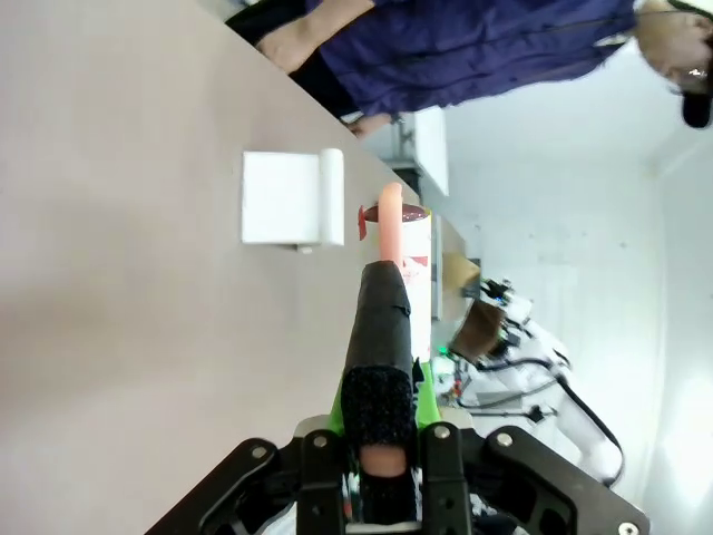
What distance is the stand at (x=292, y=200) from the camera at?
43.8 cm.
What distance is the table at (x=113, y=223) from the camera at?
26.7 cm.
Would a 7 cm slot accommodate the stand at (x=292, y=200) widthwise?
No.
